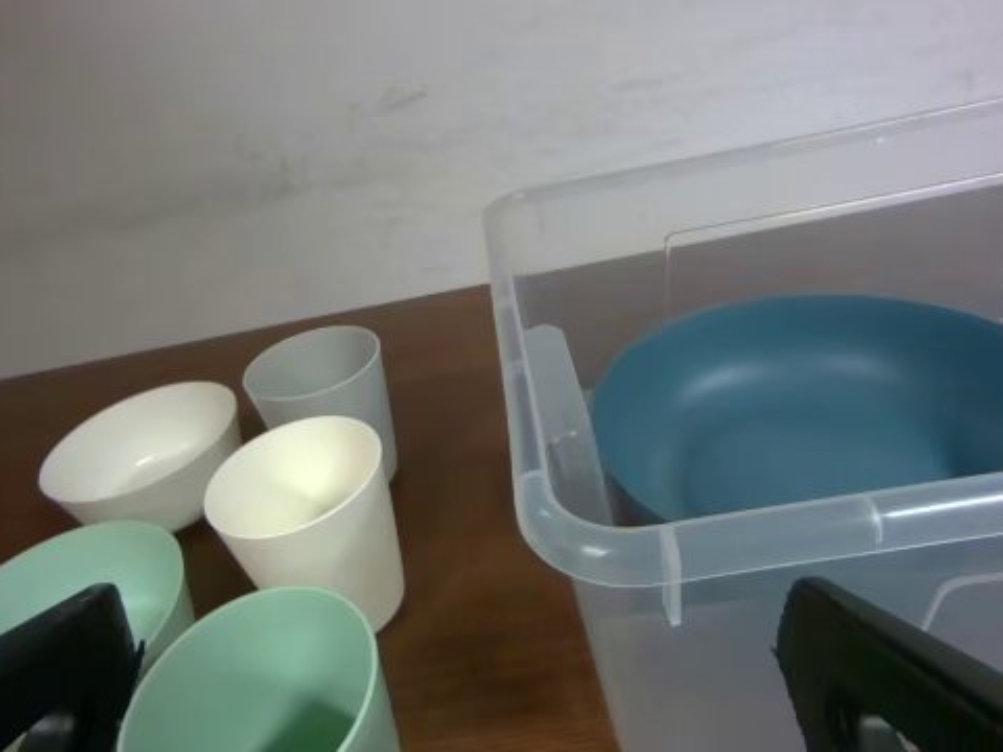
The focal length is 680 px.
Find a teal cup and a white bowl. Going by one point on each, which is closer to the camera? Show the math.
Teal cup: at (264, 686), depth ≈ 23.7 cm
White bowl: at (130, 468), depth ≈ 44.9 cm
Depths: 23.7 < 44.9
Answer: teal cup
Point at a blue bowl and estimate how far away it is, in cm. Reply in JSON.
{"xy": [803, 397], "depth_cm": 35.5}
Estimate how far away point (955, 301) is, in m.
0.401
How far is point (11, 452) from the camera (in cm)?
55.5
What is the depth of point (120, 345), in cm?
68.1
